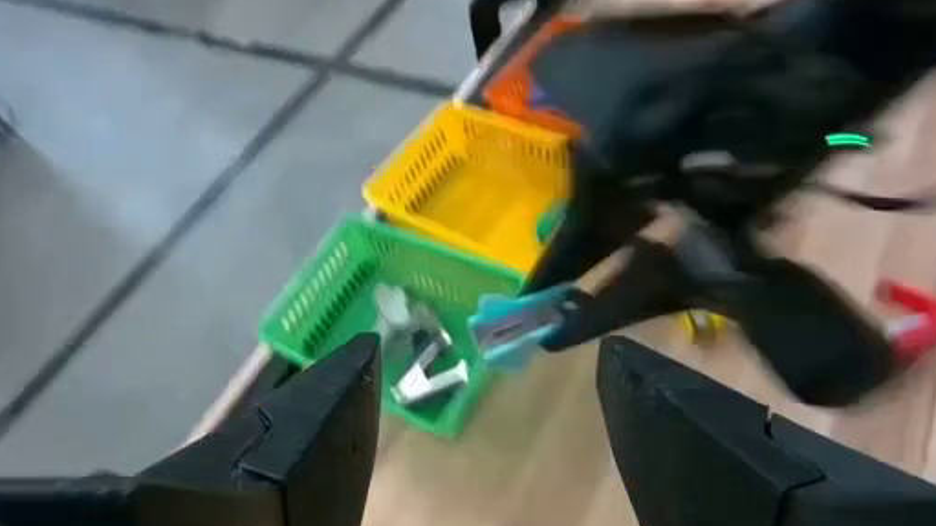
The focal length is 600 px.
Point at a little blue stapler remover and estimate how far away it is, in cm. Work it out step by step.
Position in the image: (513, 325)
Edge pixels: (473, 336), (560, 324)
Apparent size = √((560 − 473)² + (336 − 324)²) = 88 px
Actual size ≈ 3.9 cm
Distance from the camera = focal length × actual size / apparent size = 600 × 3.9 / 88 = 26.6 cm
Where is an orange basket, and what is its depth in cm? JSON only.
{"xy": [510, 90], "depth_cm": 48.5}
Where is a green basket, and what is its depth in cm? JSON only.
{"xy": [370, 253], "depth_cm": 44.7}
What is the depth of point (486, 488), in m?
0.36
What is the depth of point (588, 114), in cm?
17.9
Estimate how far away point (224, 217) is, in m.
1.85
